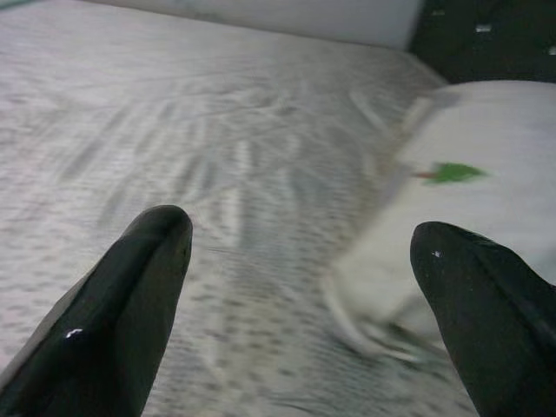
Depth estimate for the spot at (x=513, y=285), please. 2.6 in
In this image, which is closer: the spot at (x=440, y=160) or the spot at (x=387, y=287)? The spot at (x=387, y=287)
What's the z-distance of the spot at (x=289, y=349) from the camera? 11.3 in
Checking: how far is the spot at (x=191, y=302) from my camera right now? 12.2 in
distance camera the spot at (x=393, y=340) 11.0 in
